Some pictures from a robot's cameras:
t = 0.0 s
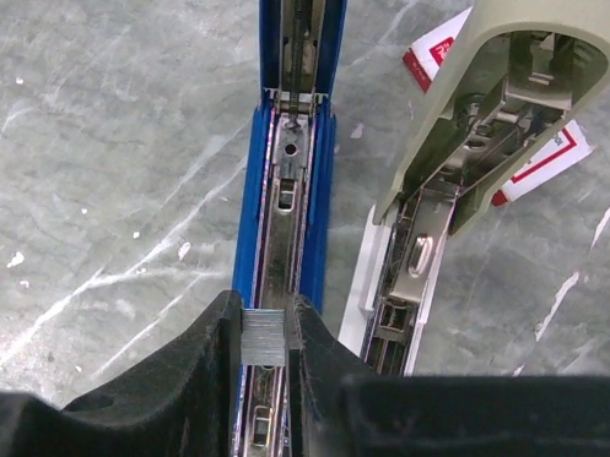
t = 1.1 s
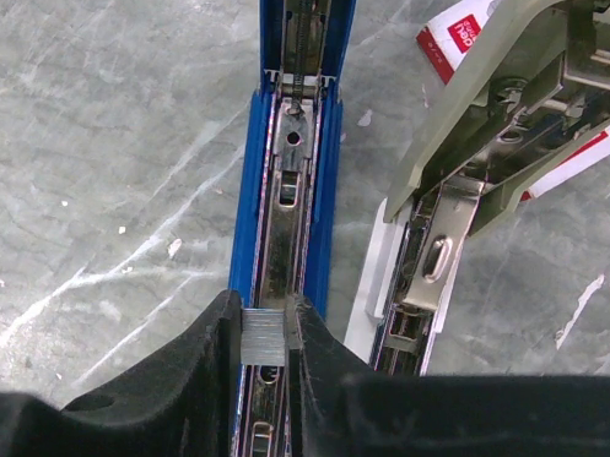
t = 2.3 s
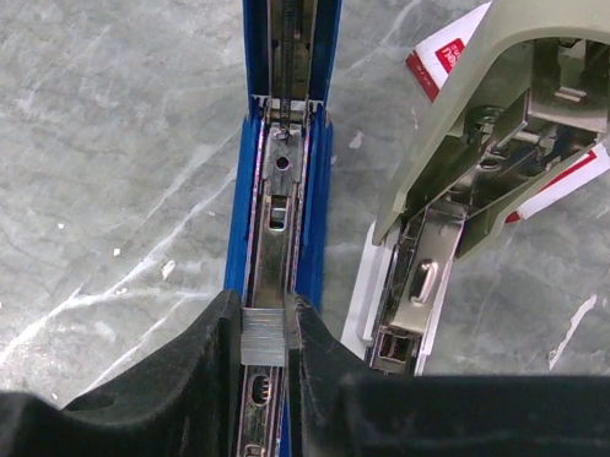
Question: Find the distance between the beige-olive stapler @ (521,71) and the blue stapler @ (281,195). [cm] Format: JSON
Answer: {"estimate_cm": 8.8}

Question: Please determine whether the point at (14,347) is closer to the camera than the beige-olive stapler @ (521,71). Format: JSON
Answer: {"estimate": false}

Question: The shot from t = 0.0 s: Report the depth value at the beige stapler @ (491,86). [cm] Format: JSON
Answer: {"estimate_cm": 11.4}

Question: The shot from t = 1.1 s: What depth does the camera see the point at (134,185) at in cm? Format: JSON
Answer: {"estimate_cm": 19.0}

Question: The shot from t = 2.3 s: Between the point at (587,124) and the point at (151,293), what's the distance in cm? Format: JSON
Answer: {"estimate_cm": 15.1}

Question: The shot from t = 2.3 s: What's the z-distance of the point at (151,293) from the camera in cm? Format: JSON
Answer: {"estimate_cm": 19.1}

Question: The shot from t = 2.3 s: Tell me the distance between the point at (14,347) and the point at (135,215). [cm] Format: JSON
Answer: {"estimate_cm": 6.6}

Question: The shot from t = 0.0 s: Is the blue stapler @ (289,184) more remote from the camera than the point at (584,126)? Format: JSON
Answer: {"estimate": false}

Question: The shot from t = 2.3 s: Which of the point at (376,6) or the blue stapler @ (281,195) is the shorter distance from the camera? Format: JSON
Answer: {"estimate": "blue stapler @ (281,195)"}

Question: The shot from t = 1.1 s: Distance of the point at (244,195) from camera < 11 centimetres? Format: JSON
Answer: {"estimate": false}

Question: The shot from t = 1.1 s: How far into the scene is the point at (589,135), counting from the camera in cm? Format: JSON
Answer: {"estimate_cm": 11.0}

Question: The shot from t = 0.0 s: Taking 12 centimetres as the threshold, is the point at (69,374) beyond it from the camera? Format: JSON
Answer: {"estimate": true}

